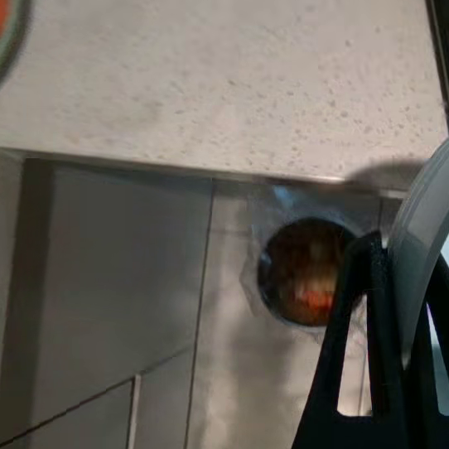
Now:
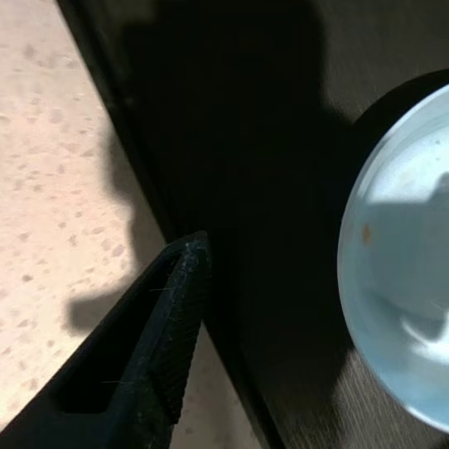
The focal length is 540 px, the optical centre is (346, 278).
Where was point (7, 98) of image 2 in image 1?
out of view
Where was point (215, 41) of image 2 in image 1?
out of view
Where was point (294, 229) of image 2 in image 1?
out of view
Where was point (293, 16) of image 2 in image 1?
out of view
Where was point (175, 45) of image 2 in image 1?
out of view
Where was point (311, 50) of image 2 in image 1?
out of view
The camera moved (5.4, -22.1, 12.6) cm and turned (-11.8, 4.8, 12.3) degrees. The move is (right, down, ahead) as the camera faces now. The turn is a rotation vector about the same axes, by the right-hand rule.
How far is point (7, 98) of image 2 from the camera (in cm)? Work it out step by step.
In image 1: out of view, so can't triangulate
Depth by eye ≈ 18.9 cm
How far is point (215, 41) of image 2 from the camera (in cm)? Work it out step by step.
In image 1: out of view, so can't triangulate
Depth by eye ≈ 19.3 cm
